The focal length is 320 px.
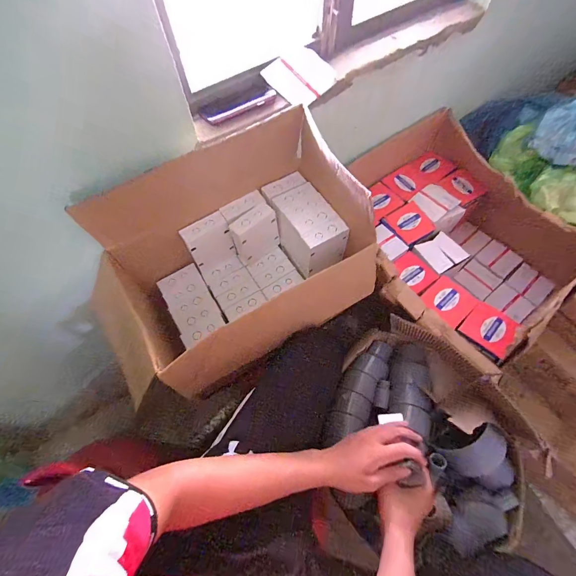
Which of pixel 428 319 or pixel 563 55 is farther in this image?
pixel 563 55

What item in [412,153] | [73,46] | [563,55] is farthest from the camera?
[563,55]

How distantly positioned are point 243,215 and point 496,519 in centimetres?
85.9

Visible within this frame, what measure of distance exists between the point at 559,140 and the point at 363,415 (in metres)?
0.906

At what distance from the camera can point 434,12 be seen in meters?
0.851

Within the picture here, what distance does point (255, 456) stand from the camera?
0.491 m

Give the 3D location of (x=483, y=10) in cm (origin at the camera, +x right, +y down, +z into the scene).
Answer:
(49.4, -70.2, 80.4)

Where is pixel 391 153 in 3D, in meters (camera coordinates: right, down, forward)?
(0.355, -0.461, 1.090)

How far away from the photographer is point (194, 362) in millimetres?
553

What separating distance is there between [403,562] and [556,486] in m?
0.784

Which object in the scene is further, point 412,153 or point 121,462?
point 412,153

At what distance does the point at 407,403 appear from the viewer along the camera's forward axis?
2.430 feet

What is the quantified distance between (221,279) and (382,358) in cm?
46.6

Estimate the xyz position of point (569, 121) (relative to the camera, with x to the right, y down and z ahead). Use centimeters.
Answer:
(77.0, -45.5, 87.0)

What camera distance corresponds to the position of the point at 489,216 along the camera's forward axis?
3.675ft

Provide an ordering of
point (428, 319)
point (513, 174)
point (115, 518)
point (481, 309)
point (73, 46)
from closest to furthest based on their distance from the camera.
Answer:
point (115, 518) < point (73, 46) < point (428, 319) < point (481, 309) < point (513, 174)

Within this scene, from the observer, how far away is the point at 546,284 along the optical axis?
1.033m

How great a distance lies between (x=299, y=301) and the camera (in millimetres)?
634

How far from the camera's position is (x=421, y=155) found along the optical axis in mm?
1104

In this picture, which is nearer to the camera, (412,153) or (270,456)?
(270,456)

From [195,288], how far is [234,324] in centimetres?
25.9

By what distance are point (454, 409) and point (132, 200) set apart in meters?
0.820

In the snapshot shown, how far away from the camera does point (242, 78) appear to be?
0.648 meters
